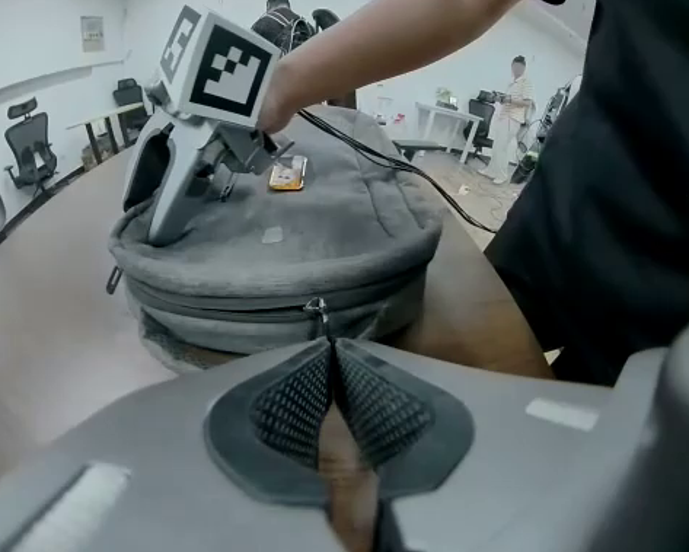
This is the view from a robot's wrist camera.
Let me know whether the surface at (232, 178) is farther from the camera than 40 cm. no
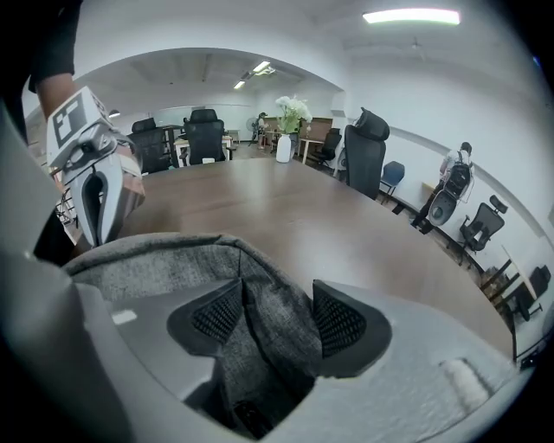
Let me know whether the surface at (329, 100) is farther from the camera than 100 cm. yes
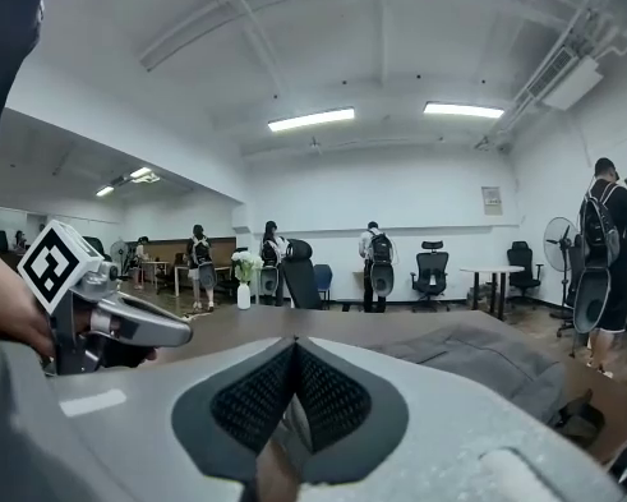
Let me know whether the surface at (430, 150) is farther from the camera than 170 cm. yes
